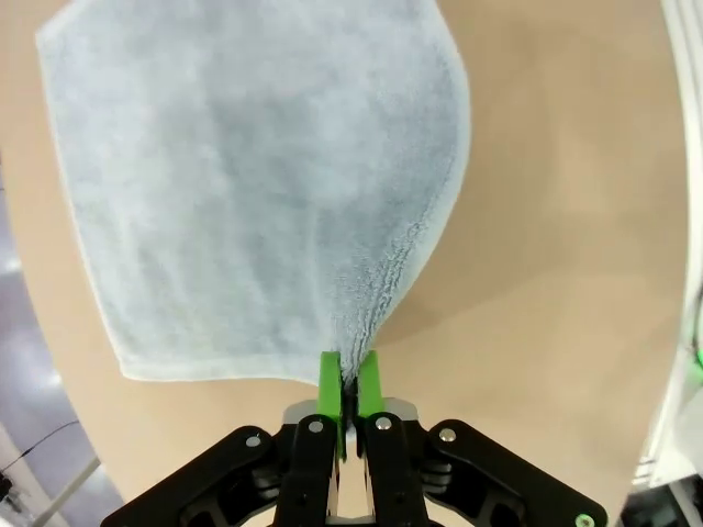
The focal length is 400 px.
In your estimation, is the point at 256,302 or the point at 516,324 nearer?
the point at 516,324

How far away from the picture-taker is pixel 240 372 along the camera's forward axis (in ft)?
0.983

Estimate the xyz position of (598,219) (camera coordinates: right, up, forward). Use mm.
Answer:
(158, 33, 218)

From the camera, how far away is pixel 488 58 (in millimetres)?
203

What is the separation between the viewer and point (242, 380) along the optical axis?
0.302 metres

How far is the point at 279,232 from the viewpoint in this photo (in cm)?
25.9

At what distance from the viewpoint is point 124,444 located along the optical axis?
366 millimetres

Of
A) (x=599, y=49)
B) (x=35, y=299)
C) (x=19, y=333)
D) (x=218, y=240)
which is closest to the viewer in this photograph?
(x=599, y=49)

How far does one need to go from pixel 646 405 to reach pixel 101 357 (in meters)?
0.491

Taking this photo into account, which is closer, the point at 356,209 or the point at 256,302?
the point at 356,209

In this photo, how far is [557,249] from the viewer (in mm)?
229

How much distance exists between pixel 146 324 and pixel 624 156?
1.240 feet

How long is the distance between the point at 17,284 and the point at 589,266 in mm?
2285

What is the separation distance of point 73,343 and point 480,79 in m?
0.427

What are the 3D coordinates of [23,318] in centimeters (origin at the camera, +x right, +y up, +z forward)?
(-173.2, -25.7, 160.0)

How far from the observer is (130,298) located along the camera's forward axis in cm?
30.0

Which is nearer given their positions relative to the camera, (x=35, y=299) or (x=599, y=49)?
(x=599, y=49)

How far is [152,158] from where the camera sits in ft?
0.851

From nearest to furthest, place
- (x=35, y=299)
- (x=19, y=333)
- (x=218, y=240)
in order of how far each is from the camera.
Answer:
(x=218, y=240)
(x=35, y=299)
(x=19, y=333)

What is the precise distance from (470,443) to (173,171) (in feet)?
0.838

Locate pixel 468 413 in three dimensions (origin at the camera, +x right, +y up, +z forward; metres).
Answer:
(0.088, -0.106, 0.275)

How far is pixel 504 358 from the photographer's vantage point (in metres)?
0.257

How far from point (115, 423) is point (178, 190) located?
27.5 centimetres
